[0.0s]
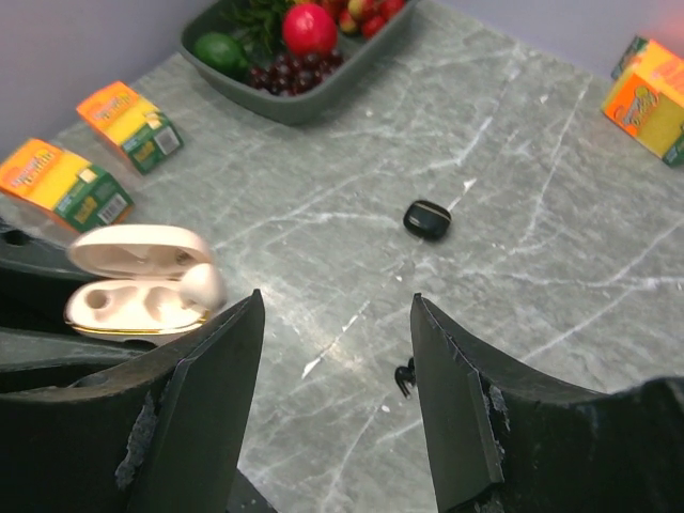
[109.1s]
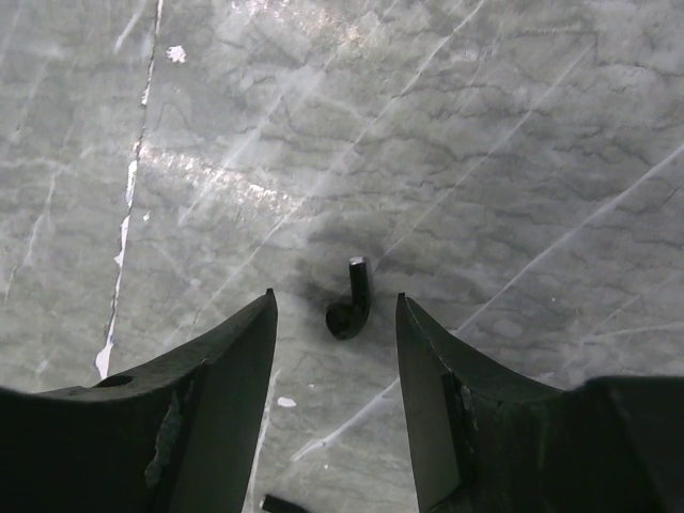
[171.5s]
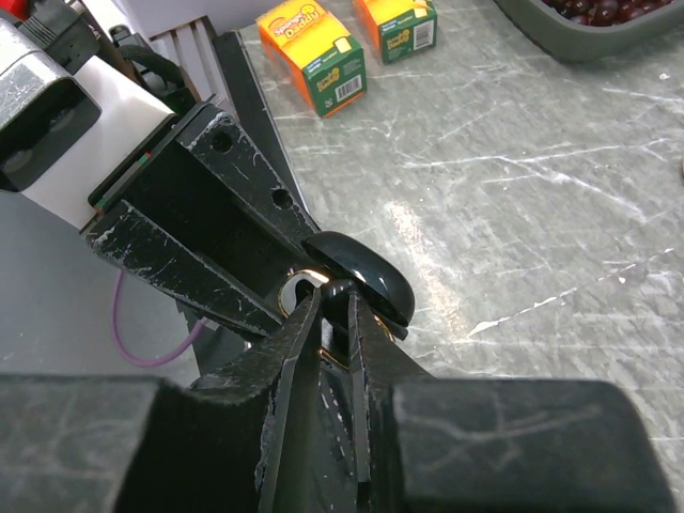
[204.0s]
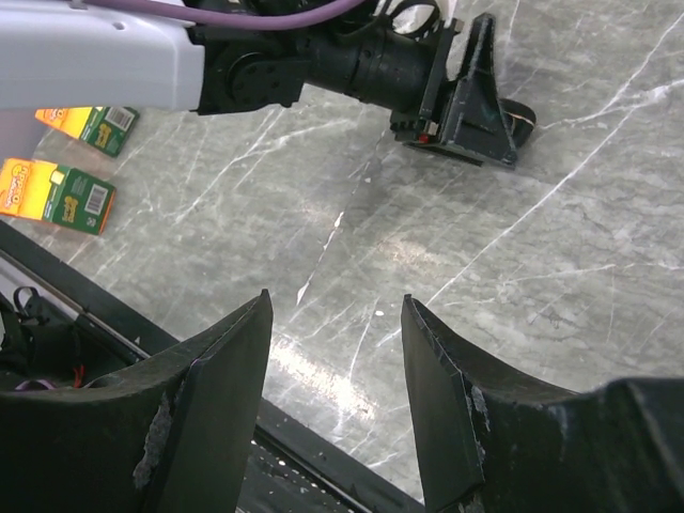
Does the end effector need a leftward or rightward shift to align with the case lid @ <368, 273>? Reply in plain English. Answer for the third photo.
Right, judging by the image.
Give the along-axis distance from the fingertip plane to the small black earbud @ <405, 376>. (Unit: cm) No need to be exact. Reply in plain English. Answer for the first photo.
About 10cm along the axis.
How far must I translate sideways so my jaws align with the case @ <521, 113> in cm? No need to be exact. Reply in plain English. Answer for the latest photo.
17cm right to line up with the case @ <521, 113>.
